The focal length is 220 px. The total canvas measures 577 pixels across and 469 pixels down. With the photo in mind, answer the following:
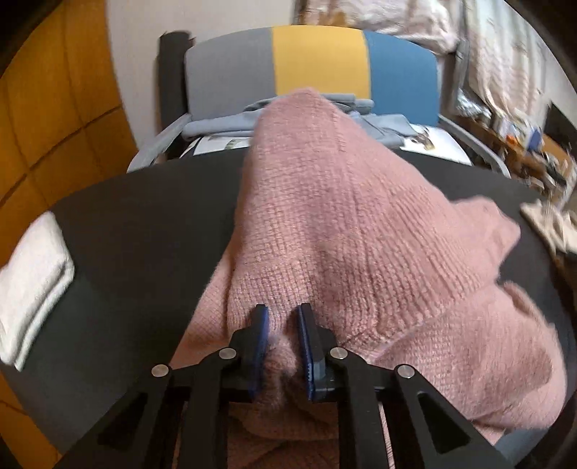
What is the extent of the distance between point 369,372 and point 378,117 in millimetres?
855

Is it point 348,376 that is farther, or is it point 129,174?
point 129,174

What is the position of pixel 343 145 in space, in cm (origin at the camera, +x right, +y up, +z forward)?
(3.9, 6.9, 13.1)

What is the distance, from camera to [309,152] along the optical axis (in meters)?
0.131

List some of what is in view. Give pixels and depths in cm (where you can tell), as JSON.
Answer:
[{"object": "chair", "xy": [314, 69], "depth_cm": 63.9}, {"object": "folded towel", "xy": [32, 285]}, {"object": "table", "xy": [144, 224], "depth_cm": 26.6}]

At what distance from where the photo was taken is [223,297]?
13.0cm

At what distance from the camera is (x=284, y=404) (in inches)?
3.67

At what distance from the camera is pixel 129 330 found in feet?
0.542

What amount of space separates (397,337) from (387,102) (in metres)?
0.969

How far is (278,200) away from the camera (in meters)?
0.127

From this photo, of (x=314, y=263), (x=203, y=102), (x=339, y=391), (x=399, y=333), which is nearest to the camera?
(x=339, y=391)

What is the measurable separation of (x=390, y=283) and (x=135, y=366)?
204mm

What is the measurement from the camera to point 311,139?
13.3 cm

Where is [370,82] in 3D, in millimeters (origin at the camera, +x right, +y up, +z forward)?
(348, 681, 652)

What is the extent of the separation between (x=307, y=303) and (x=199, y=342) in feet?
0.232

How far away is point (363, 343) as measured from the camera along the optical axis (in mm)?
97

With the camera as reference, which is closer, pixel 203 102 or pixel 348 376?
pixel 348 376

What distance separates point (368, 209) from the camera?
0.116 m
